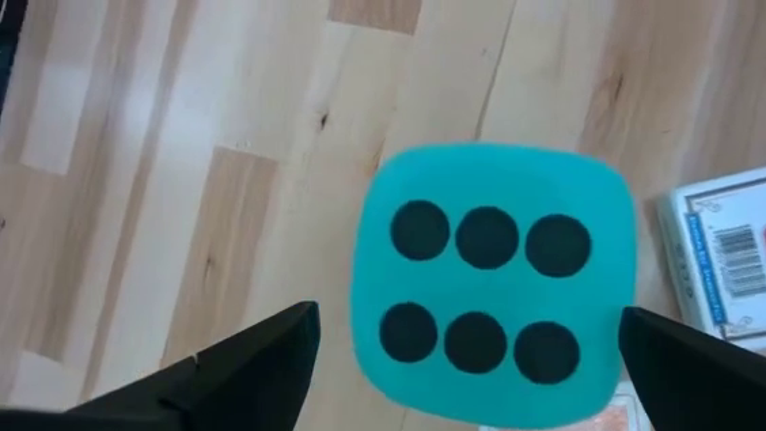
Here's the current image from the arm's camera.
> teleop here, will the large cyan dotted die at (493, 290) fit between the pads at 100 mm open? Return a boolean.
True
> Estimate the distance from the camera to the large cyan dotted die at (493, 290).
Approximately 115 mm.
